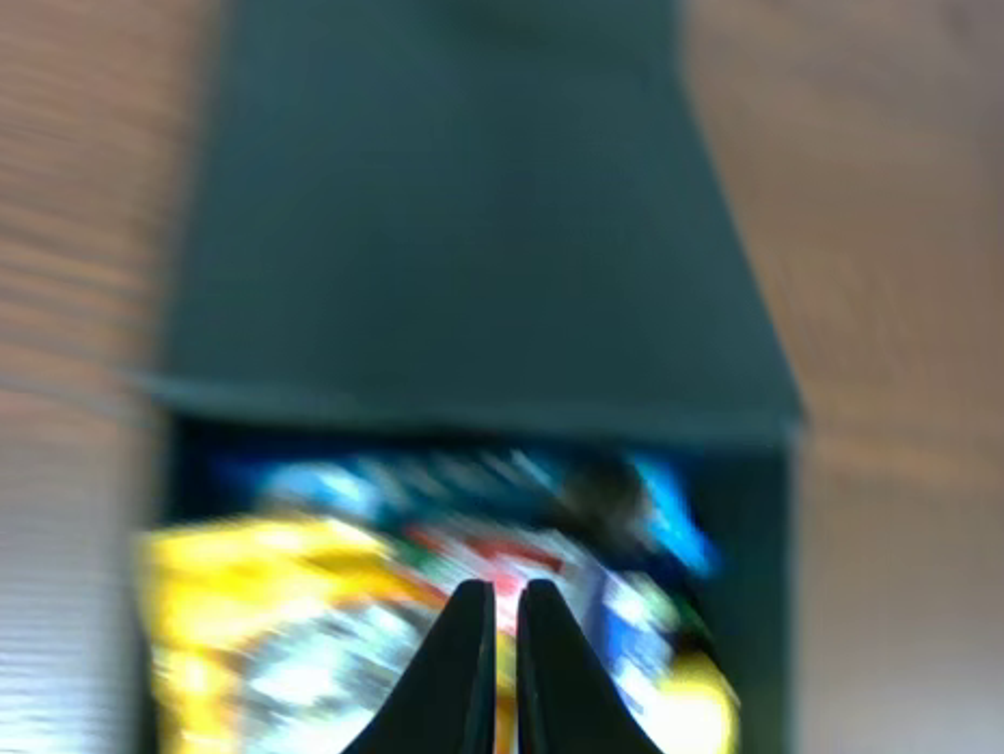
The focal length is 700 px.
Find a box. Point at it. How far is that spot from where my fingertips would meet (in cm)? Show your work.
Where the fingertips would meet: at (494, 616), depth ≈ 9.5 cm
Box: at (460, 273), depth ≈ 21.4 cm
Forward = object depth − fingertip depth = 21.4 − 9.5 = 11.9 cm
Right of the fingertips ≈ -1.1 cm
Down from the fingertips ≈ -6.3 cm
Total distance = √(forward² + right² + down²) = √(11.9² + (-1.1)² + (-6.3)²) = 13.5 cm
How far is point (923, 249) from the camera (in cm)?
36.0
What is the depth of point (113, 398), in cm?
23.6
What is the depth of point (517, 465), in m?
0.235
